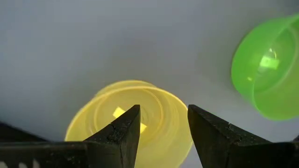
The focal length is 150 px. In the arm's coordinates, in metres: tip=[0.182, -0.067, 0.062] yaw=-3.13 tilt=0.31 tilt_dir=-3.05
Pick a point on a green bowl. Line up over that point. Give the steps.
Green bowl: at (268, 70)
Going straight down, the gripper lands at: (143, 86)
Error right in the image: about 0.161 m
Error up in the image: about 0.010 m
Image right, in the arm's axes = (cos(yaw), sin(yaw)) = (cos(-3.13), sin(-3.13)) = (-1.000, -0.012)
Image up, in the arm's axes = (-sin(yaw), cos(yaw)) = (0.012, -1.000)
Move = error right * image right + error up * image up = 0.161 * (-1.000, -0.012) + 0.010 * (0.012, -1.000) = (-0.161, -0.012) m
New position = tip + move = (0.182, -0.067) + (-0.161, -0.012) = (0.021, -0.079) m
Length of the move = sqrt((-0.161)^2 + (-0.012)^2) = 0.161 m
Lined up to begin with (within 0.02 m)? 0.161 >= 0.02, so no
